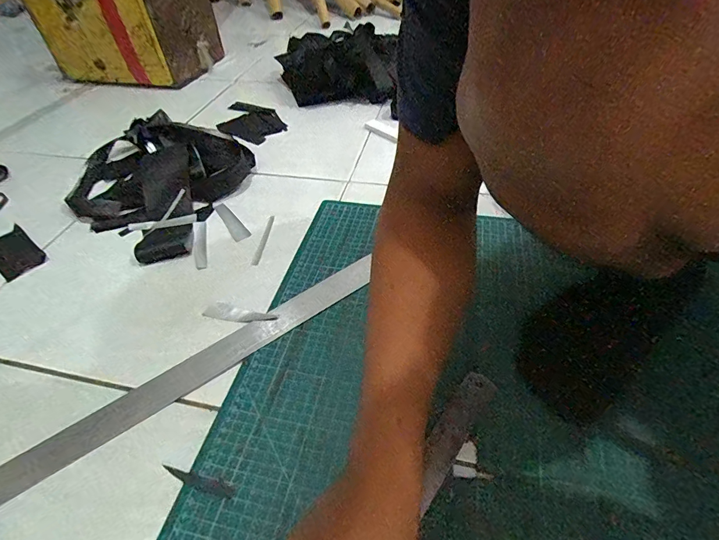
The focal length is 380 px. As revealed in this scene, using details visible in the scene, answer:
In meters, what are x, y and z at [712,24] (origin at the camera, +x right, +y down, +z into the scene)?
(0.294, -0.205, 0.319)

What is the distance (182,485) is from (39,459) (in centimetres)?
14.1

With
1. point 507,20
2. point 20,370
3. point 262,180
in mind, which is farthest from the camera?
point 262,180

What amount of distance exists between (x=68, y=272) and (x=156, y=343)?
0.614 feet

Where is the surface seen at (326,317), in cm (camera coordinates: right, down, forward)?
(-3.8, 5.5, 44.3)

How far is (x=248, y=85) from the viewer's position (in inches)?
39.43

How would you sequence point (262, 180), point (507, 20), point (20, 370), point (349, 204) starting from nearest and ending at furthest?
point (507, 20), point (20, 370), point (349, 204), point (262, 180)

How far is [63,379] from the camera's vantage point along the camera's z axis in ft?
1.323

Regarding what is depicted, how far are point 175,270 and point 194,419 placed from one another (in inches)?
8.44

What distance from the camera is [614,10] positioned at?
1.084ft

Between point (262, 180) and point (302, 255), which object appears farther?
point (262, 180)

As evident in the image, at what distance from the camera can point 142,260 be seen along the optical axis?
51.6 cm

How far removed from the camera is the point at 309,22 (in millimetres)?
1446

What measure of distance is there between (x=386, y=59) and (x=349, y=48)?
84mm

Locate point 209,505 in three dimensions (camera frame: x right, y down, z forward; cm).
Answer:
(-12.3, 19.3, 31.5)

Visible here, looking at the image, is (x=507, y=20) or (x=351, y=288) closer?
(x=507, y=20)

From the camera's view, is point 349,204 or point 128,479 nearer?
point 128,479

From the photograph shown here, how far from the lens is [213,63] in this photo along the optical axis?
1.052 metres

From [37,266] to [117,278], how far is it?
0.119m

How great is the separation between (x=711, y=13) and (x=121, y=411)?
635 mm

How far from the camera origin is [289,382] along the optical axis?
1.282ft

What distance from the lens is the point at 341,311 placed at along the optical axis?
0.451 m

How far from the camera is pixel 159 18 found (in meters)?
0.899
